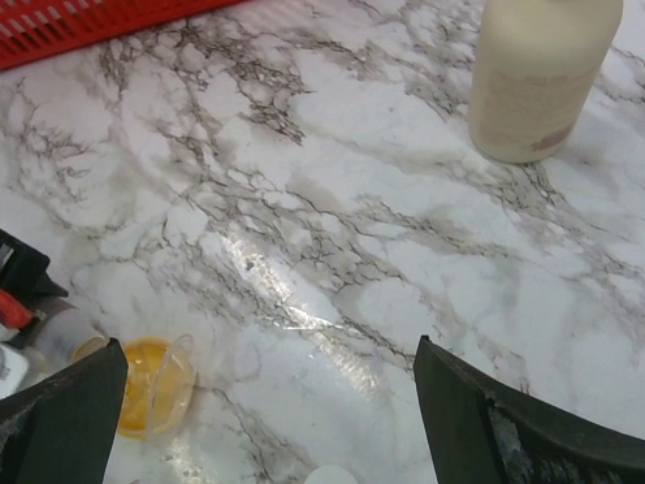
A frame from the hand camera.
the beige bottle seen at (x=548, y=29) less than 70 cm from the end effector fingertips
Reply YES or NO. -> YES
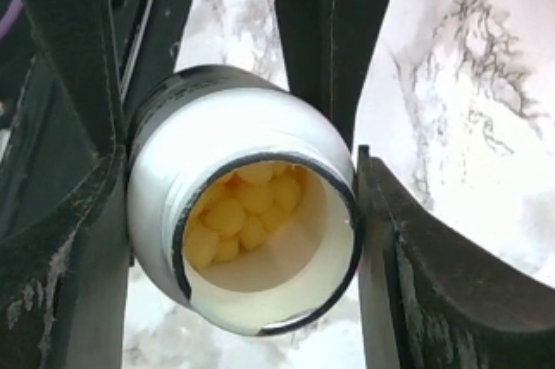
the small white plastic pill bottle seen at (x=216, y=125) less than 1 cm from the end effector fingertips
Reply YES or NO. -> NO
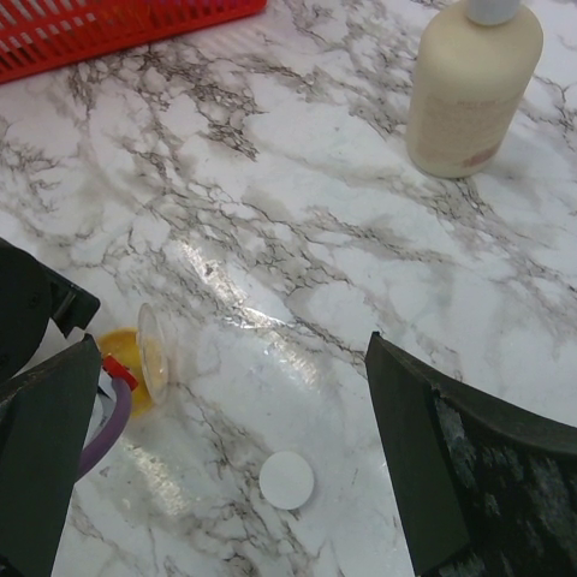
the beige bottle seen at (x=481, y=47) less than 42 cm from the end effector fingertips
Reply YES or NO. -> YES
